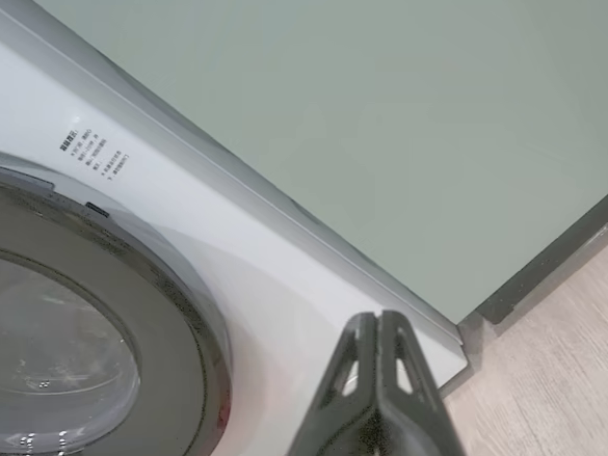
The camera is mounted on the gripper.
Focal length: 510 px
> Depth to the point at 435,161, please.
I'd say 0.530m.
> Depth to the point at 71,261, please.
I'd say 0.503m.
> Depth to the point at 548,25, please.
I'd say 0.478m.
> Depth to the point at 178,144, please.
I'd say 0.501m.
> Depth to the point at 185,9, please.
I'd say 0.453m.
